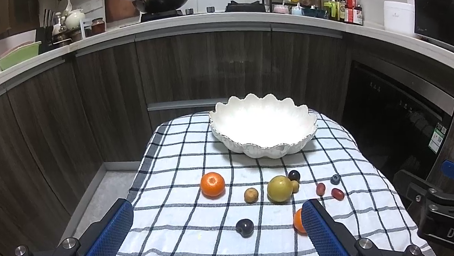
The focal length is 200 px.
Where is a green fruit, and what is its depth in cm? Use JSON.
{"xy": [279, 186], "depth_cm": 33.9}
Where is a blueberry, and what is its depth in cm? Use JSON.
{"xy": [244, 226], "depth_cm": 29.4}
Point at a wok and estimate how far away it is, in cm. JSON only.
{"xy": [161, 3], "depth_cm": 82.8}
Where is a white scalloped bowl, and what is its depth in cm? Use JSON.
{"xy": [255, 126], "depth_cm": 58.1}
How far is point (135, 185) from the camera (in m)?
0.401
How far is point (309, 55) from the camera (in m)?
0.788
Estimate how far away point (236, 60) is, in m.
0.816
